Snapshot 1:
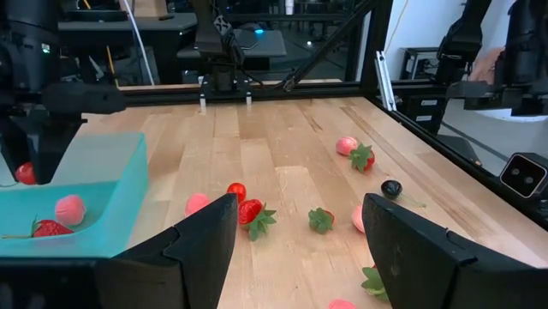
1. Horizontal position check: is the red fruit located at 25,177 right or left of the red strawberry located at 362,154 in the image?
left
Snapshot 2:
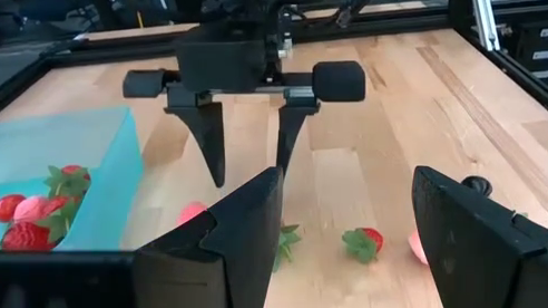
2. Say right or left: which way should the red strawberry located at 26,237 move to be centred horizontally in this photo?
right
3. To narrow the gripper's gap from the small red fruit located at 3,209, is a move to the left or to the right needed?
left
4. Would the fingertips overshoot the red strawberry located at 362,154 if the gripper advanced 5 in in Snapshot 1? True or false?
false
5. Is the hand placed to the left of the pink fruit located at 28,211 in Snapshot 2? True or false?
false
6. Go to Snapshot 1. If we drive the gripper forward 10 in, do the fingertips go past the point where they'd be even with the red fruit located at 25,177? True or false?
true
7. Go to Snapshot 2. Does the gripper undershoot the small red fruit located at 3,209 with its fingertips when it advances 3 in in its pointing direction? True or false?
true
